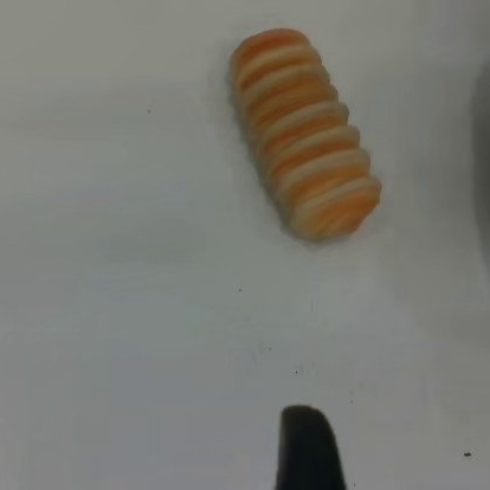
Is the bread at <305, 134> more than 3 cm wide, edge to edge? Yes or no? yes
